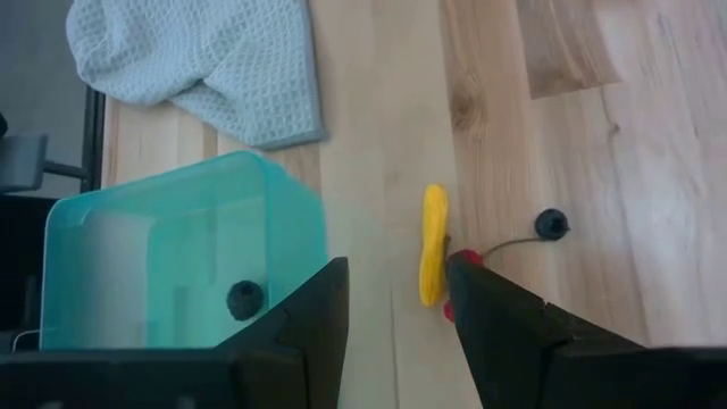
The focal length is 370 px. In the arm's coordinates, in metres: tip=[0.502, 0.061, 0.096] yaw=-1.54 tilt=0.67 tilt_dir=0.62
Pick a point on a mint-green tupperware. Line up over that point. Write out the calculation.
Mint-green tupperware: at (157, 239)
Going straight down, the gripper lands at: (459, 271)
Error right in the image ≈ -0.238 m
Error up in the image ≈ 0.026 m
Image right, in the arm's axes = (cos(yaw), sin(yaw)) = (cos(-1.54), sin(-1.54)) = (0.031, -1.000)
Image up, in the arm's axes = (-sin(yaw), cos(yaw)) = (1.000, 0.031)
Move = error right · image right + error up · image up = -0.238 · (0.031, -1.000) + 0.026 · (1.000, 0.031) = (0.019, 0.239) m
Goal = tip + move = (0.502, 0.061) + (0.019, 0.239) = (0.521, 0.300) m
Length of the move = √(0.019² + 0.239²) = 0.240 m
Lined up before the move (within 0.02 m)? 0.240 ≥ 0.02, so no
